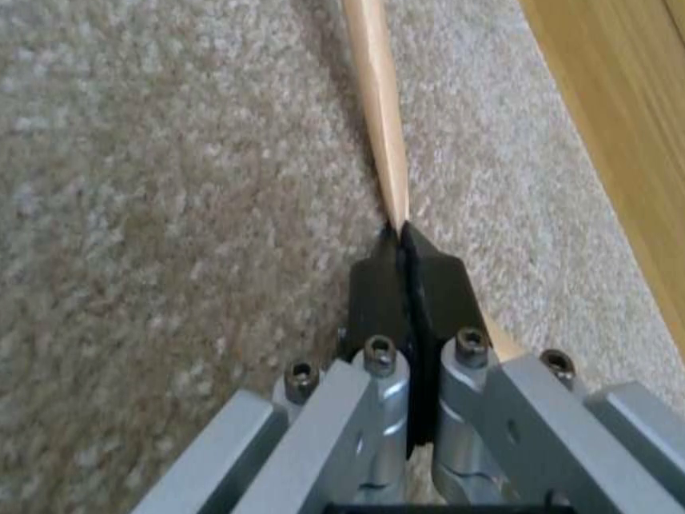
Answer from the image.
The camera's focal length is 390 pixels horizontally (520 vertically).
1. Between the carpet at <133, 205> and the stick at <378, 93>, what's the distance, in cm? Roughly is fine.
8
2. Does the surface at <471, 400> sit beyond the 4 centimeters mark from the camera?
yes
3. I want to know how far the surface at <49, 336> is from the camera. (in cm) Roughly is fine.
7
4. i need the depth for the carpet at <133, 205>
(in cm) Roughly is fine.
8
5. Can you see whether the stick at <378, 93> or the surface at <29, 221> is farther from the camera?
stick at <378, 93>
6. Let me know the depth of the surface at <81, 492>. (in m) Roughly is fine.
0.07
